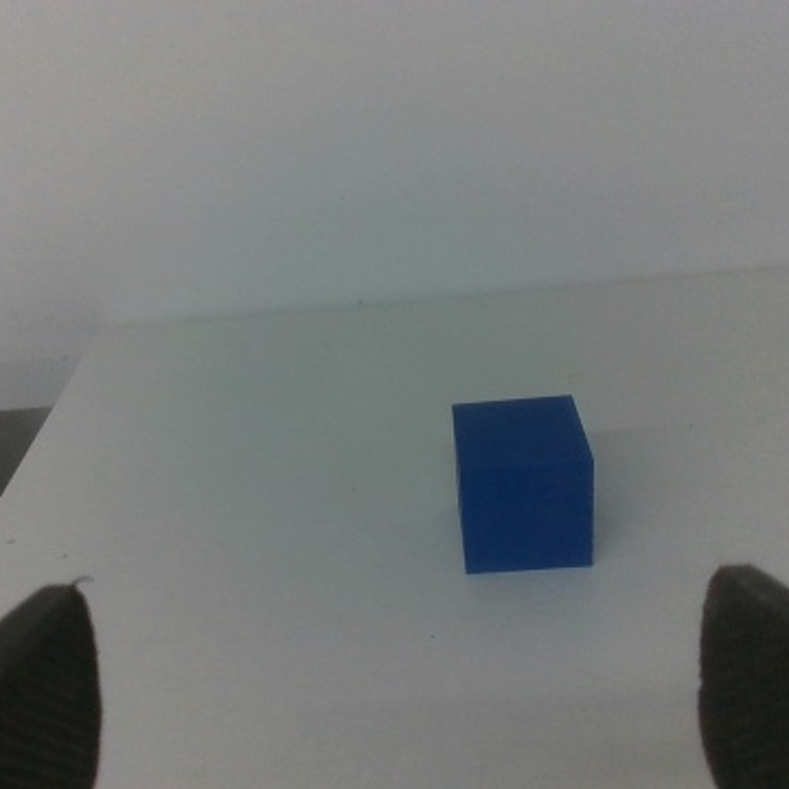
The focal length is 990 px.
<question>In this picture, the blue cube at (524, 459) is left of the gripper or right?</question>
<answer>right</answer>
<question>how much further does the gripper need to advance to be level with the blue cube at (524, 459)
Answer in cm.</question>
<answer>Roughly 23.5 centimeters.</answer>
